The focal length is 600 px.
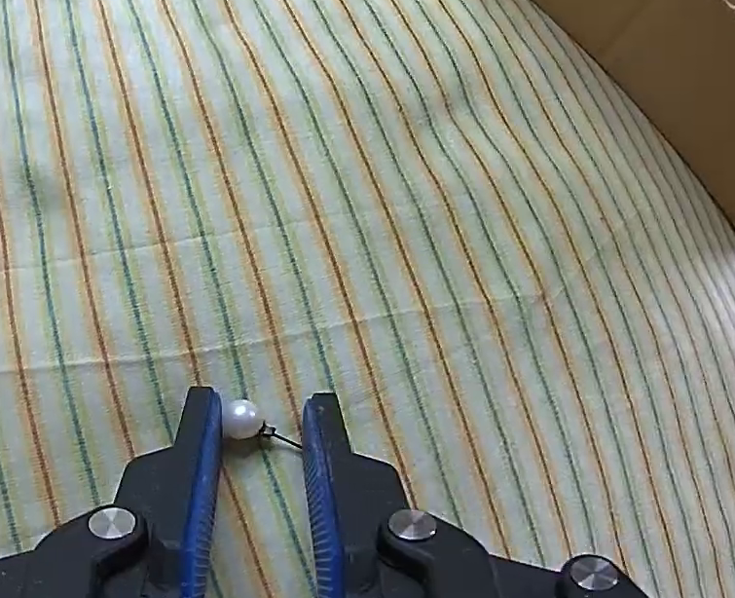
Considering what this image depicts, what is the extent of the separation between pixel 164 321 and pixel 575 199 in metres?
0.125

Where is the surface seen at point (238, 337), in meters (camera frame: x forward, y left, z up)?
(0.127, 0.027, -0.008)

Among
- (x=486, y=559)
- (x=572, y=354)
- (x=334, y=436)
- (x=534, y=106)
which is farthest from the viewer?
(x=534, y=106)

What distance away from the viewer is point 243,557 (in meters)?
0.113

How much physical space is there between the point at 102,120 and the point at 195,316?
0.055m

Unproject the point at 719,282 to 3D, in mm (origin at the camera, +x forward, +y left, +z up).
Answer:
(194, -131, 3)

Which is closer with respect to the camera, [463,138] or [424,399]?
[424,399]

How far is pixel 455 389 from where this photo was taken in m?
0.142

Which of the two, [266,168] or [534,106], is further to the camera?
[534,106]

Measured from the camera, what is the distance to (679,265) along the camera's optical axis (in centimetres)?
18.7

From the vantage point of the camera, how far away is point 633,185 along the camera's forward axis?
0.189 meters

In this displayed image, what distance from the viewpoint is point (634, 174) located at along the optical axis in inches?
7.55

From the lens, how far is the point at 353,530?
0.080m

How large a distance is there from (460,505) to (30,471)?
94 millimetres

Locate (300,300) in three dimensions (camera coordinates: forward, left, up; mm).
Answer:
(135, 15, 0)

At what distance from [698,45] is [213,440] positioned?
19.2cm

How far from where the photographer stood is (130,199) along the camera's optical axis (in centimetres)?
12.8

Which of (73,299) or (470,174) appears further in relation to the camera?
(470,174)

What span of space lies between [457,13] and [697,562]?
0.194 meters

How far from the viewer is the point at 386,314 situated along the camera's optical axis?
0.142 metres

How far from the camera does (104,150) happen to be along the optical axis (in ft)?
0.425

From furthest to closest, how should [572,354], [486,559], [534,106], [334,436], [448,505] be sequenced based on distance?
1. [534,106]
2. [572,354]
3. [448,505]
4. [334,436]
5. [486,559]

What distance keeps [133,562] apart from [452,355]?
92mm
